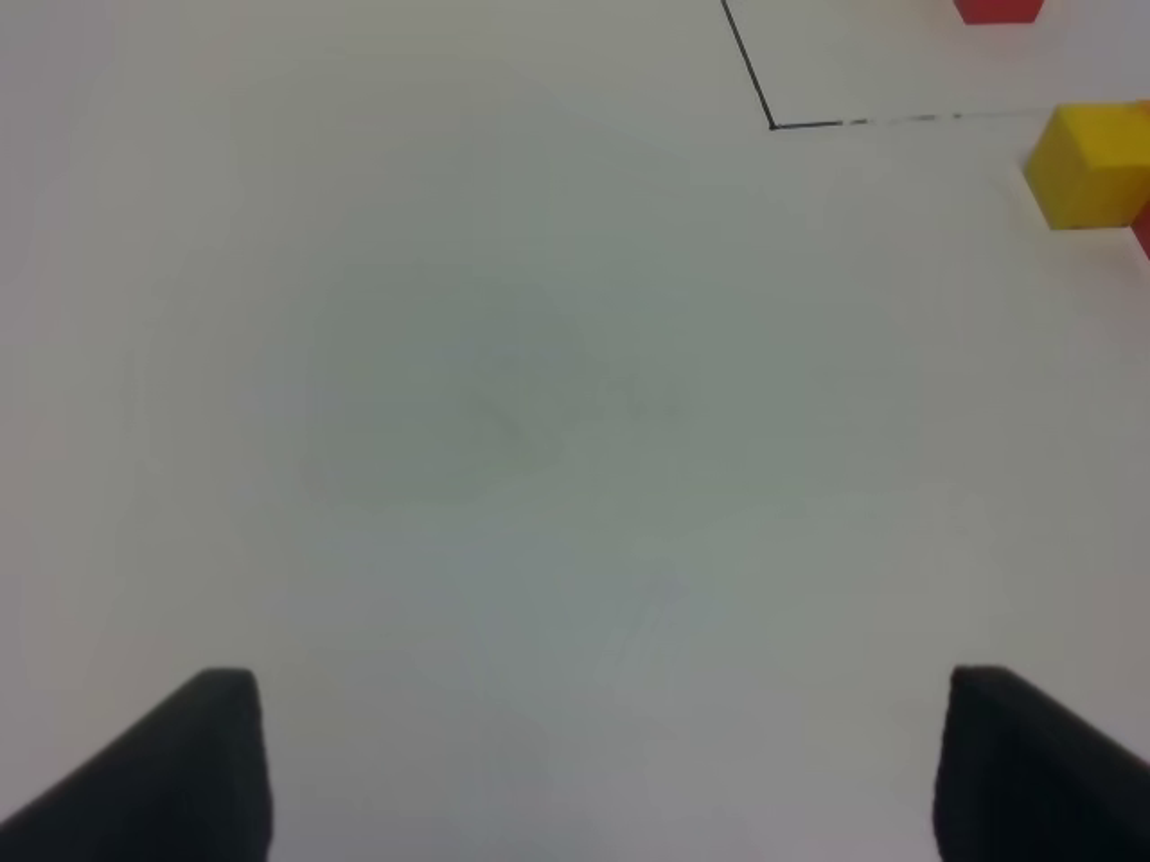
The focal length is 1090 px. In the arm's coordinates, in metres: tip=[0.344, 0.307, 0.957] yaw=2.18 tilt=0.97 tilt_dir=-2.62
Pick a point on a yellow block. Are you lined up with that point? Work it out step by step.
Yellow block: pixel (1088, 169)
Where the gripper would land if lowered vertically: below the picture
Error right in the picture ≈ 0.235 m
Error up in the picture ≈ 0.302 m
Picture right, in the arm's axes = (cos(yaw), sin(yaw)) = (cos(2.18), sin(2.18)) = (-0.572, 0.820)
Picture up, in the arm's axes = (-sin(yaw), cos(yaw)) = (-0.820, -0.572)
Move = error right * picture right + error up * picture up = 0.235 * (-0.572, 0.820) + 0.302 * (-0.820, -0.572) = (-0.382, 0.020) m
New position = tip + move = (0.344, 0.307) + (-0.382, 0.020) = (-0.038, 0.327) m
Distance to move = sqrt((-0.382)^2 + 0.020^2) = 0.383 m
Lined up (within 0.02 m)? 0.383 >= 0.02, so no
